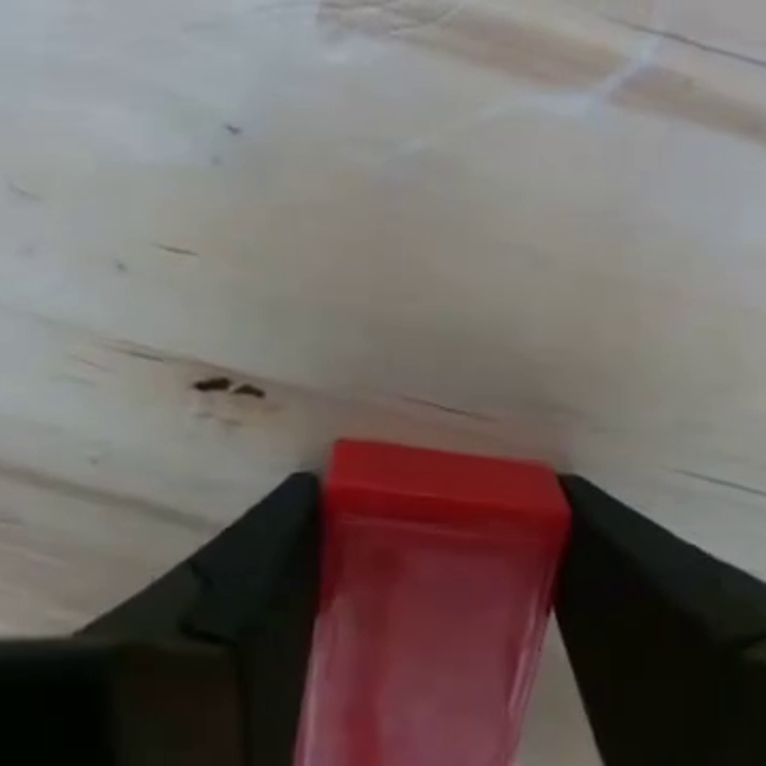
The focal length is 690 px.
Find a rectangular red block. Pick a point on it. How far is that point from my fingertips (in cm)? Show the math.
Where the fingertips would meet: at (434, 502), depth ≈ 10.9 cm
Rectangular red block: at (445, 522), depth ≈ 8.9 cm
Ahead = object depth - fingertip depth = 8.9 - 10.9 = -2.0 cm
Right of the fingertips ≈ -0.1 cm
Down from the fingertips ≈ -0.1 cm
Total distance = √(ahead² + right² + down²) = √((-2.0)² + (-0.1)² + (-0.1)²) = 2.0 cm
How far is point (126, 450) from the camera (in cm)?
10.1
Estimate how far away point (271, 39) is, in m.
0.082
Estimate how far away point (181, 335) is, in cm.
9.5
